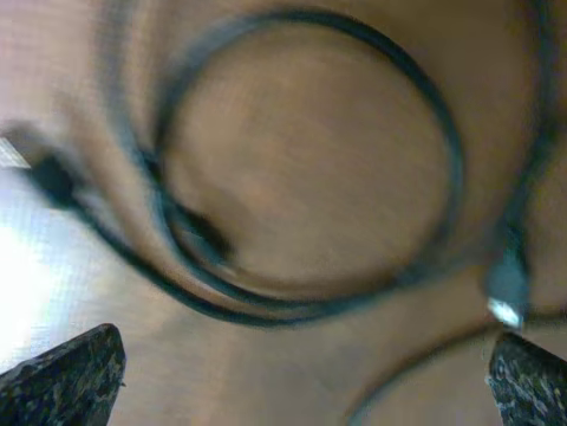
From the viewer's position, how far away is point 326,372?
8.35 inches

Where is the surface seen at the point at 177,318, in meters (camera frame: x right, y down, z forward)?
(-0.051, 0.051, 0.190)

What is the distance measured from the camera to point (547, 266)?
0.642 ft

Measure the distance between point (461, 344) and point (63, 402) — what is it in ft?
0.665

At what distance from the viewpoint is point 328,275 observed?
0.186m

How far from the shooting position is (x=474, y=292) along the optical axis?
19.9 cm

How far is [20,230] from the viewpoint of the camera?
166 mm

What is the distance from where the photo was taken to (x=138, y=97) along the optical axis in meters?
0.149

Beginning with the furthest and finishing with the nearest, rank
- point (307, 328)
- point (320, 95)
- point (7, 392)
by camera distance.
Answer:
point (307, 328)
point (320, 95)
point (7, 392)

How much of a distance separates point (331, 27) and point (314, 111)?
0.032 m

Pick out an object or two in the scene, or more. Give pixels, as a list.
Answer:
- cables [289,310]

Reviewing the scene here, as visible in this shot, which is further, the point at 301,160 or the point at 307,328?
the point at 307,328

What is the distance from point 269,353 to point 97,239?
0.101 meters

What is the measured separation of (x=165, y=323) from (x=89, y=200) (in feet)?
0.225

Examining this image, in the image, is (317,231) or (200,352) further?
(200,352)

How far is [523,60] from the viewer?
0.152 metres

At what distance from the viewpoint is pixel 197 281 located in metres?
0.182

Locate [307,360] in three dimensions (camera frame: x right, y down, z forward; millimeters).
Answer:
(14, 80, 207)
